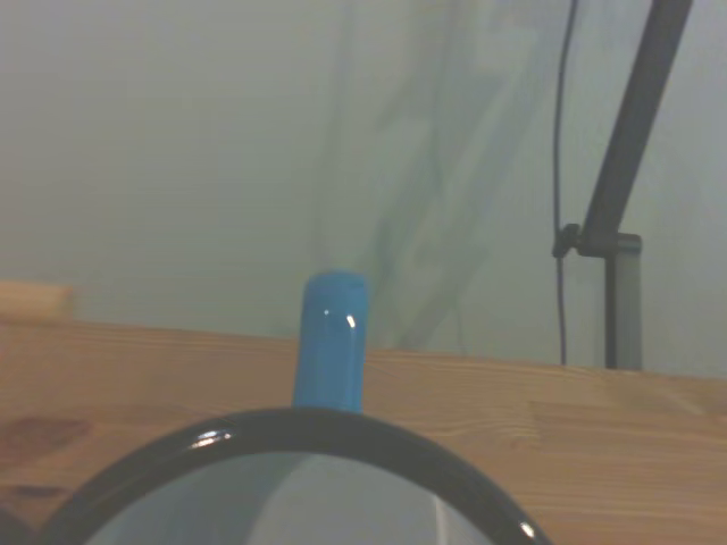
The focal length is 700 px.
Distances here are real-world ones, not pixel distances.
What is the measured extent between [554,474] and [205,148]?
480 millimetres

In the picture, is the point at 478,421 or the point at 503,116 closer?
the point at 478,421

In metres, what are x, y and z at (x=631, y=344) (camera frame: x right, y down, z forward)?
(0.240, 0.061, 0.626)

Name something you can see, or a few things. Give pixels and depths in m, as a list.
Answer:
- worktop (637, 455): 0.470 m

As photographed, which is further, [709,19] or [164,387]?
[709,19]

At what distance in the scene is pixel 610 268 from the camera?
661mm

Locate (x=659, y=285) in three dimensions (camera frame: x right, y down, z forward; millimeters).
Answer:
(375, 12, 886)

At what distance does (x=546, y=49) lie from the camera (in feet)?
2.332

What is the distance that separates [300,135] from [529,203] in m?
0.277

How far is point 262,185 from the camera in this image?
0.761 metres

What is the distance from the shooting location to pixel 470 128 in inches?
29.49

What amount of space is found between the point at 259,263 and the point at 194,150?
156mm

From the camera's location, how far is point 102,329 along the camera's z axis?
475 mm

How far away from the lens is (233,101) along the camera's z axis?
2.318 feet

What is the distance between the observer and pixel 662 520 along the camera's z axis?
1.404ft

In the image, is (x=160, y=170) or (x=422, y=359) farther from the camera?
(x=160, y=170)

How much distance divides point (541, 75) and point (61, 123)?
0.488 meters

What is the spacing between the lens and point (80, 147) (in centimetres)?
71.8
